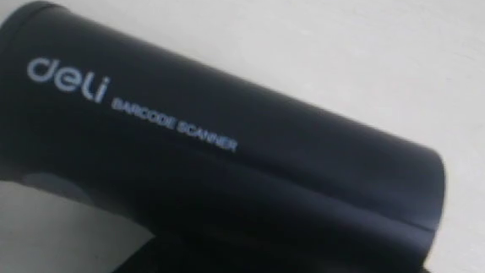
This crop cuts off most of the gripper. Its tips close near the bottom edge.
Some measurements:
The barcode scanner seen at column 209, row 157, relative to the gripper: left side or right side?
left
